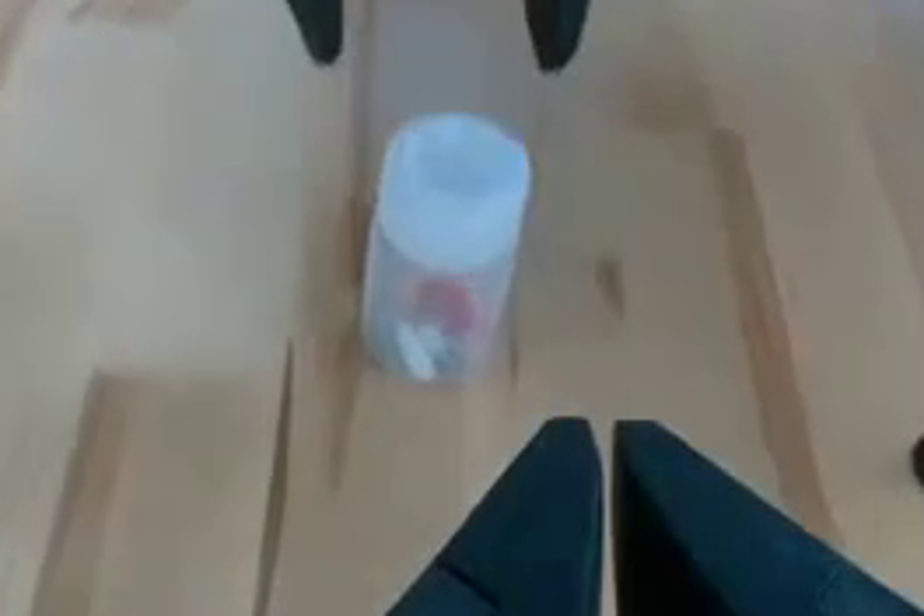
Q: Please work out how wide the white bottle at (460, 169) is.
a: 0.4 inches
b: 2.1 inches
c: 1.2 inches
d: 0.7 inches
A: c
Q: Guess how far the white bottle at (460, 169) is from the lens.
a: 3.1 inches
b: 9.6 inches
c: 6.6 inches
d: 4.5 inches
A: b
